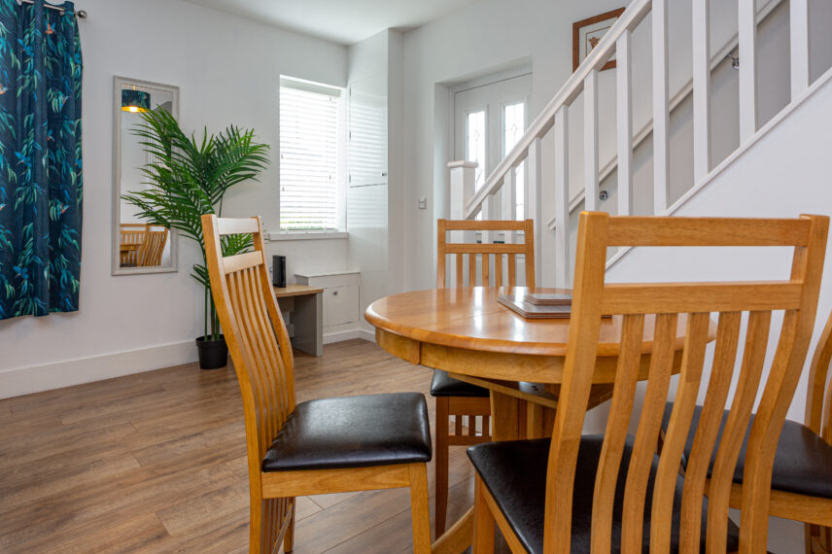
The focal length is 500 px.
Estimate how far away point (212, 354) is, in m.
3.549
